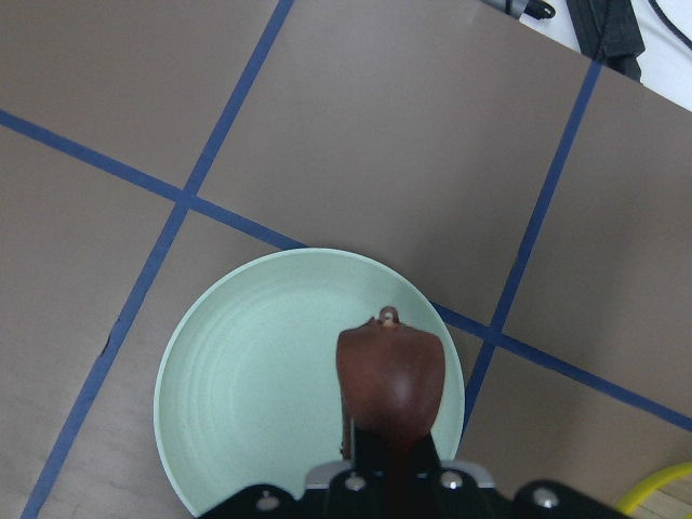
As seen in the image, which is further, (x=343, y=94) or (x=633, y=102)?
(x=633, y=102)

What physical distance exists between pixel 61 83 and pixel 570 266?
394mm

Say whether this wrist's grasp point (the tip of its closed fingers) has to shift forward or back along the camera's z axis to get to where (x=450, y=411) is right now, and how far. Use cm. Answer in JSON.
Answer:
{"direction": "forward", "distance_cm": 17.9}

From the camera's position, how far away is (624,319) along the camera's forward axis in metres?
0.385

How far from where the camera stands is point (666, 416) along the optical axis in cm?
38.0

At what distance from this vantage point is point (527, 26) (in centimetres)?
40.2

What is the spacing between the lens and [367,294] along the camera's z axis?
1.158 feet

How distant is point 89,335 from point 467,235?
0.274m

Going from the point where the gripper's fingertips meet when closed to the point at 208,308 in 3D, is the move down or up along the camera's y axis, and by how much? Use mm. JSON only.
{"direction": "up", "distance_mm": 26}

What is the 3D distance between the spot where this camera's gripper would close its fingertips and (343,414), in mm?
16

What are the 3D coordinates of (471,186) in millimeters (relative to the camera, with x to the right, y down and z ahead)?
(92, -55, 380)

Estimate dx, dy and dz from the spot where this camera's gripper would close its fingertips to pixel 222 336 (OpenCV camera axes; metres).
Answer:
(-0.099, -0.006, 0.178)

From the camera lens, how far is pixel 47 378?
0.326 m

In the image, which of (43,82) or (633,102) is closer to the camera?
(43,82)

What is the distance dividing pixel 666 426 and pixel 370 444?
0.348m

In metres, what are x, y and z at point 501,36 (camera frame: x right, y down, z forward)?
(0.120, -0.177, 0.398)

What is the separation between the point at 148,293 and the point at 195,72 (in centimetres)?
16.2

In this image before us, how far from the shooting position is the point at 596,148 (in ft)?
1.305

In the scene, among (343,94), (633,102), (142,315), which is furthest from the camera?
(633,102)

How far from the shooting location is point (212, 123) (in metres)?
0.359

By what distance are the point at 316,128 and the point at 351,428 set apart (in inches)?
10.47

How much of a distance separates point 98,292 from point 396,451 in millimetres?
269

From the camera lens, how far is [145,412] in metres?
0.332

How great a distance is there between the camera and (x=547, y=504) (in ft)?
0.338

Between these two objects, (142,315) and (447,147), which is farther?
(447,147)

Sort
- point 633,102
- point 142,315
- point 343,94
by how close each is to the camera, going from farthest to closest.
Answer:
point 633,102, point 343,94, point 142,315

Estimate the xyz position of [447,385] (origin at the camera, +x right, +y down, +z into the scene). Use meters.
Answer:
(0.066, 0.087, 0.343)
